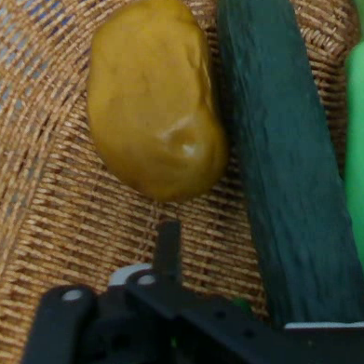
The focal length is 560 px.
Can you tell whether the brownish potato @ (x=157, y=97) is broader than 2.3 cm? yep
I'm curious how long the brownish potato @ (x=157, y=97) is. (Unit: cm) 9.2 cm
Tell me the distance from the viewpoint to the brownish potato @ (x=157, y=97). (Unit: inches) 9.3 in
